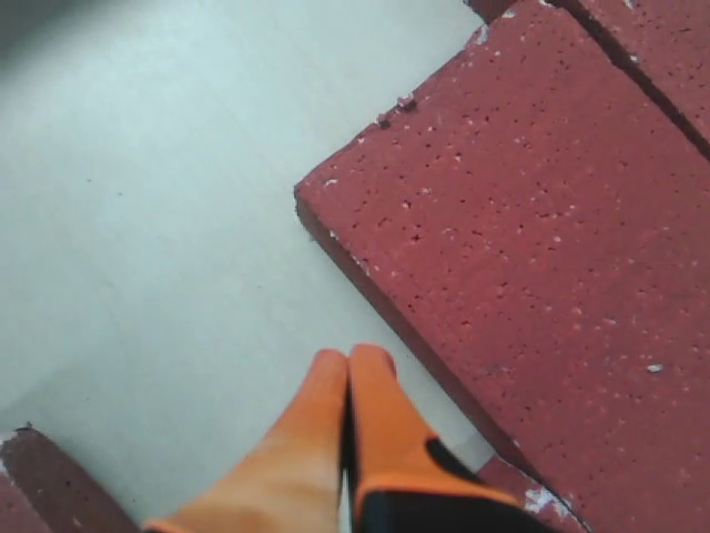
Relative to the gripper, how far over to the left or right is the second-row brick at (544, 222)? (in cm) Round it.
right: 7 cm
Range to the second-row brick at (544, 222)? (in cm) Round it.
about 18 cm
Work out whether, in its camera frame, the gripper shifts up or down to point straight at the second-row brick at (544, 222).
up
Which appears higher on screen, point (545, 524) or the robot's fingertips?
the robot's fingertips
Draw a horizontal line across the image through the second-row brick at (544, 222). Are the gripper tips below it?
yes
